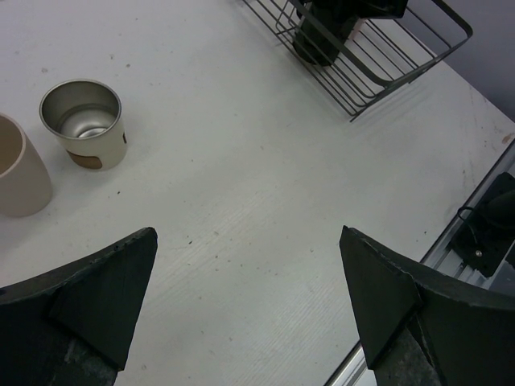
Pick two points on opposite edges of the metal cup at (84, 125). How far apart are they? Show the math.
Real size ~ 7.5 cm
Opposite edges: (62, 144), (118, 99)
Size in the image = sqrt((118 - 62)**2 + (144 - 99)**2) = 72 px
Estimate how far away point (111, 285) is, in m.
0.11
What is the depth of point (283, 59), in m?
0.53
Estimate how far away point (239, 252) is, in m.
0.39
